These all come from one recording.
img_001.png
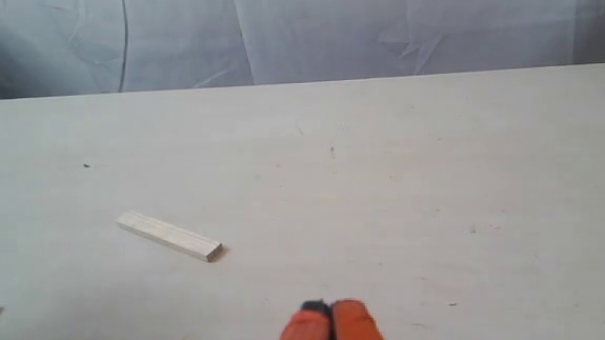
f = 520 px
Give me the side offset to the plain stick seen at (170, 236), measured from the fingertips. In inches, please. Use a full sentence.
The lateral shift required before the jaws line up with the plain stick seen at (170, 236) is 5.2 inches to the left.
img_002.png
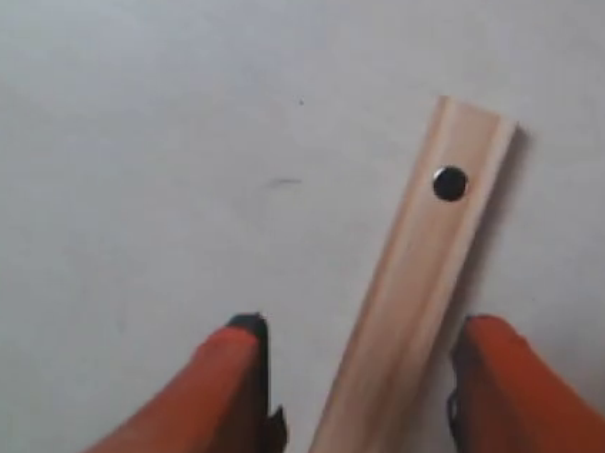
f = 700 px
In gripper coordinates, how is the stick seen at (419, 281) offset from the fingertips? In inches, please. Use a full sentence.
Expressed in the hand's own frame, the displacement to the stick seen at (419, 281) is 0.4 inches to the right, 0.0 inches up and 1.1 inches forward.
